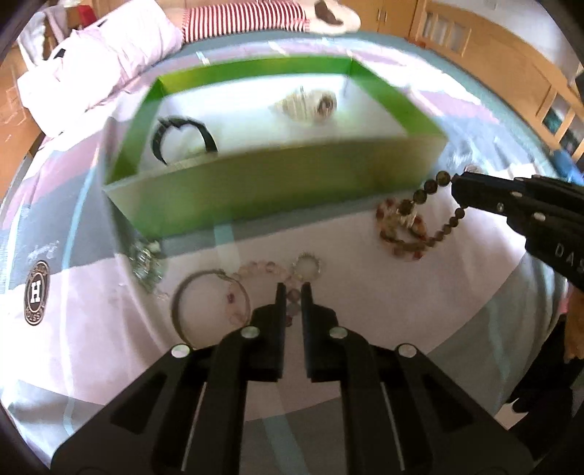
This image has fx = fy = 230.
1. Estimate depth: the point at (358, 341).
7.2 cm
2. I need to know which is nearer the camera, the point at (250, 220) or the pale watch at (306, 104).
the point at (250, 220)
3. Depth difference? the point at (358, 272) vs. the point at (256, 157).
3.8 cm
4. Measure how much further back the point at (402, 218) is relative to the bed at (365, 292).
3.1 cm
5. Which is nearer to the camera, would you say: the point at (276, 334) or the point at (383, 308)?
the point at (276, 334)
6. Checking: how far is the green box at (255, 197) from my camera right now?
15.9 cm
